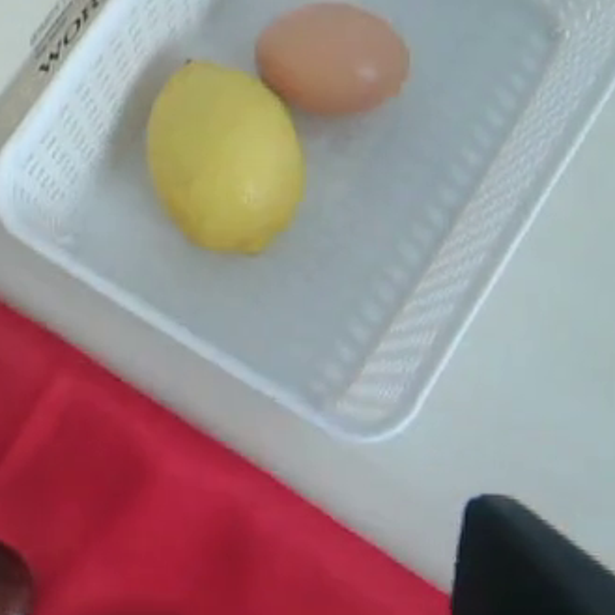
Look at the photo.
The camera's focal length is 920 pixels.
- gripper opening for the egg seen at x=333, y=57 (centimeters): 5.7
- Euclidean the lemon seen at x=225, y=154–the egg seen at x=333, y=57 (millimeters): 59
